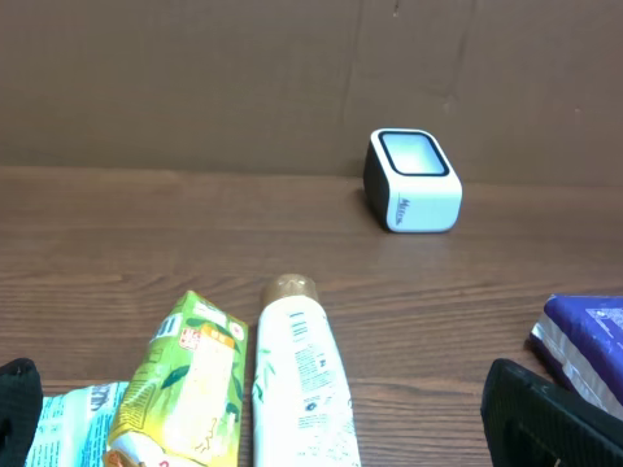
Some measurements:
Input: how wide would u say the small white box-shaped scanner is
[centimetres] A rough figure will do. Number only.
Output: 11
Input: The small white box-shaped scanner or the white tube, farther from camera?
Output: small white box-shaped scanner
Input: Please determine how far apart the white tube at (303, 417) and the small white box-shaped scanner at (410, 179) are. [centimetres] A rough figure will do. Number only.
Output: 33
